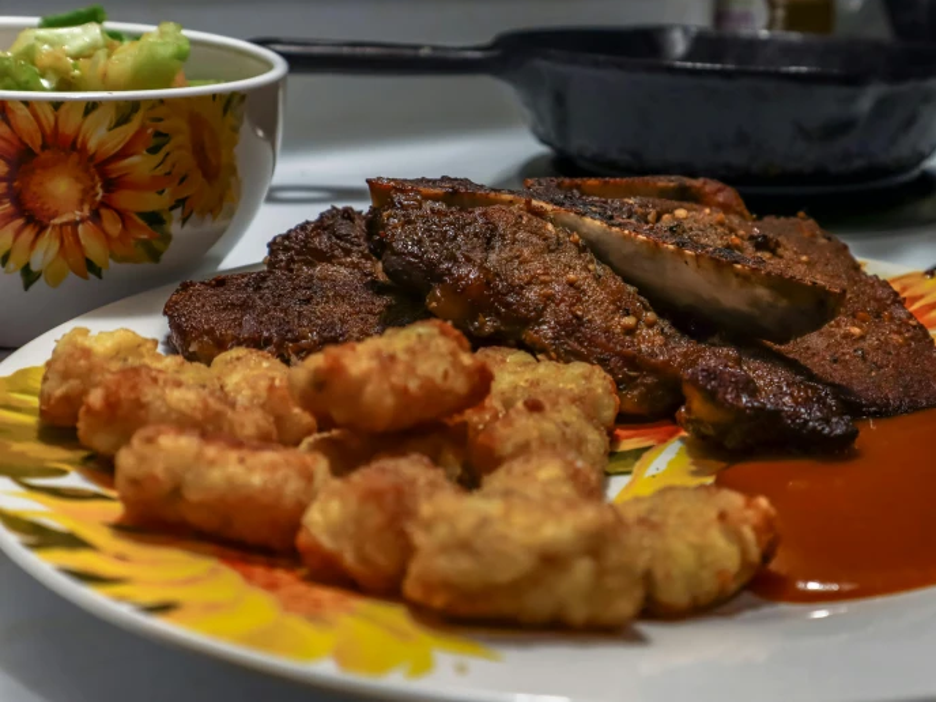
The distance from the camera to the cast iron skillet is 81.2 cm.
